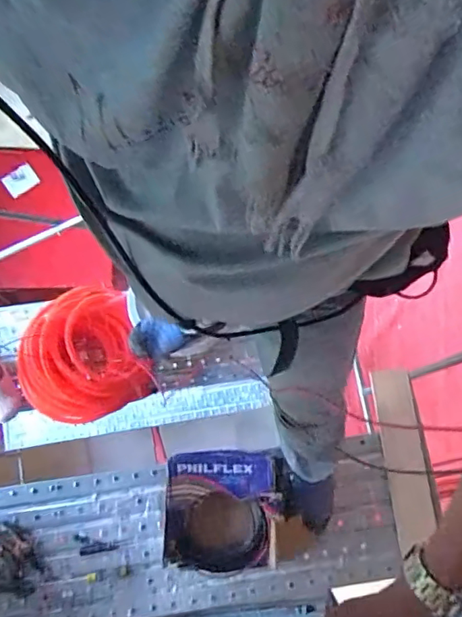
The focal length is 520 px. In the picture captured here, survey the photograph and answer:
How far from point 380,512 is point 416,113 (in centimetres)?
136.3

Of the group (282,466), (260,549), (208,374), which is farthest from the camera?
(208,374)

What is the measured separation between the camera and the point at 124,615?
1.28 metres

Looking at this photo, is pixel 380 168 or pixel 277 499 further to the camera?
pixel 277 499

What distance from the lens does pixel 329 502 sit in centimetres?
137.1

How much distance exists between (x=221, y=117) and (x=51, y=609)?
4.728 ft

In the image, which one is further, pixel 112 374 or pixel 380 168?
pixel 112 374

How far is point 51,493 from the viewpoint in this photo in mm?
1350

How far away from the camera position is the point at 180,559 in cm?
117.3

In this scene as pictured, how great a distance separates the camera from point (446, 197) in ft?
0.81

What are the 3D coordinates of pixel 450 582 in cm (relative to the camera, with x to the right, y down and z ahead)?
(16.9, 21.1, 38.7)

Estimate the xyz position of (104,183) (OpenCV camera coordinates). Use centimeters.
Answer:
(-9.4, -9.1, 39.3)

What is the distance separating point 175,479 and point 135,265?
0.92 m

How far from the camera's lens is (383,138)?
0.22 meters

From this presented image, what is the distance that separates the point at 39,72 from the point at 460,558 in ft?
1.44

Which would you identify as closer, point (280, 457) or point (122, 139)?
point (122, 139)

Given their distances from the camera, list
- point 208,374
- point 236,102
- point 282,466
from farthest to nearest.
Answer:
point 208,374 > point 282,466 > point 236,102

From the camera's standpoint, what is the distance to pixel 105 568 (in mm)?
1315

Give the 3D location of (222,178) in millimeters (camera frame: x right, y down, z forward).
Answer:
(-5, -70, 296)

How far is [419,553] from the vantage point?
41.7cm

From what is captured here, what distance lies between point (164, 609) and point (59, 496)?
1.333ft

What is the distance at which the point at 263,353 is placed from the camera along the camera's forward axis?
6.025 ft

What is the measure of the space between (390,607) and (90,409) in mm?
1336
